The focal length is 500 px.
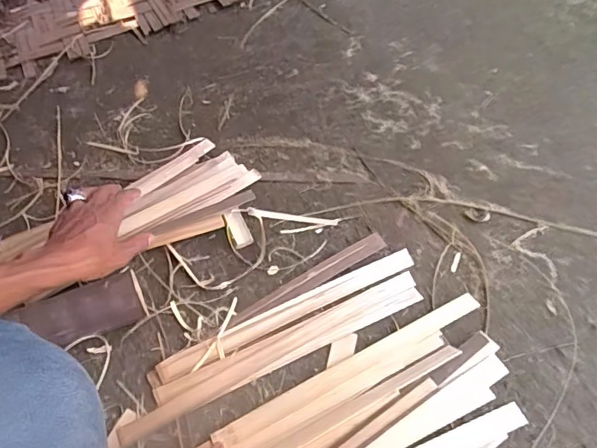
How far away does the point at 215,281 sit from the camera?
2.100 ft

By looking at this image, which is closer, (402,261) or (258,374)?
(258,374)

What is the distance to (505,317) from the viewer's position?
2.029 feet

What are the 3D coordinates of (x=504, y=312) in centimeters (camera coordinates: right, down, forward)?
(24.7, 10.6, 62.2)

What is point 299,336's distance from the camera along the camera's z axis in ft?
1.979

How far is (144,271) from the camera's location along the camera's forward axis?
65.4 cm

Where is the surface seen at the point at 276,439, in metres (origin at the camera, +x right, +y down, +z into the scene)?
(-0.023, 0.228, 0.530)

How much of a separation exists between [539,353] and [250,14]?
759 mm

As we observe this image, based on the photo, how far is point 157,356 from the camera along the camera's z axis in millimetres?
587

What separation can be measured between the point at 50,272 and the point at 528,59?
811mm

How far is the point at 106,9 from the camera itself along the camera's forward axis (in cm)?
96.0

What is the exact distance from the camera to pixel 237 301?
627 mm

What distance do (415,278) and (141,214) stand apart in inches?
14.74

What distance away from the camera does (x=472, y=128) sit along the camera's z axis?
2.603 feet

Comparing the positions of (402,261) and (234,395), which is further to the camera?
(402,261)

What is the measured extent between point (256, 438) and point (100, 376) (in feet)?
0.659

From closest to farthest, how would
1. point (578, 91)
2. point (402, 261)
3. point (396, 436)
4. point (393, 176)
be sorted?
point (396, 436)
point (402, 261)
point (393, 176)
point (578, 91)

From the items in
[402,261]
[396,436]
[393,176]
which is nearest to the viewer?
[396,436]

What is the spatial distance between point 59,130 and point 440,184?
1.986 ft

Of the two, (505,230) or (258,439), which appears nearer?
(258,439)

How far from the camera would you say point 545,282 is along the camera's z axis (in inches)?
25.48

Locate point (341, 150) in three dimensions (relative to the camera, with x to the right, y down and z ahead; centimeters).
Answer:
(6.5, -11.3, 77.7)

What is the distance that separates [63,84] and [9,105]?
0.095 metres
